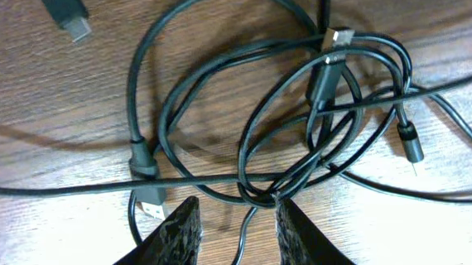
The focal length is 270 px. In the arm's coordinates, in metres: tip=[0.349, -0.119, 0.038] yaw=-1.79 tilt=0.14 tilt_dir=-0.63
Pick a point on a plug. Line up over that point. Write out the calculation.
Plug: pixel (406, 131)
Where the gripper would land: (239, 168)
Gap right in the picture ≈ 0.085 m
Gap up in the picture ≈ 0.013 m
Picture right, in the arm's axes = (cos(yaw), sin(yaw)) = (cos(-1.79), sin(-1.79)) = (-0.217, -0.976)
Picture up, in the arm's axes = (-sin(yaw), cos(yaw)) = (0.976, -0.217)
Move = gap right · picture right + gap up · picture up = 0.085 · (-0.217, -0.976) + 0.013 · (0.976, -0.217) = (-0.006, -0.086) m
Goal = tip + move = (0.349, -0.119) + (-0.006, -0.086) = (0.343, -0.205) m
Length of the move = √((-0.006)² + (-0.086)²) = 0.086 m
Lined up to begin with (within 0.02 m)? 0.086 ≥ 0.02, so no
